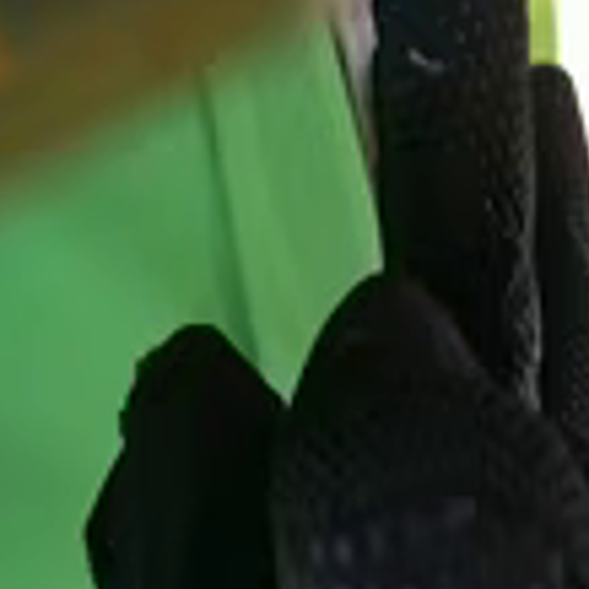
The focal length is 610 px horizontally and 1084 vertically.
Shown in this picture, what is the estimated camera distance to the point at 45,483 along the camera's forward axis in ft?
3.606

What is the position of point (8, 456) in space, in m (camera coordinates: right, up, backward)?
(-0.464, -0.154, -1.080)

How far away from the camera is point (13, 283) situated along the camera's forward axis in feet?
3.656

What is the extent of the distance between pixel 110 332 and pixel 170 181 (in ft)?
0.666

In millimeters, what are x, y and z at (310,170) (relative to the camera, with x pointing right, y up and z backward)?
(41, 151, -1379)

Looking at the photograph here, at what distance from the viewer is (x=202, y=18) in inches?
14.05

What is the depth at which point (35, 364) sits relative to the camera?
3.653 ft

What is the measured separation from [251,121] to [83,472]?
518 mm

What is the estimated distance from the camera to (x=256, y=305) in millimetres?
1295

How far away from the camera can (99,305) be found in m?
1.171

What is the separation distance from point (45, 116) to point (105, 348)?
0.862 meters

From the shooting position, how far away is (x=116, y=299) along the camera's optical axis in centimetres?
118.6

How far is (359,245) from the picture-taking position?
1403 mm

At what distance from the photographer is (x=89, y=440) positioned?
113.6cm

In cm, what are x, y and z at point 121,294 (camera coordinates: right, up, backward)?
(-30.9, -0.4, -119.0)
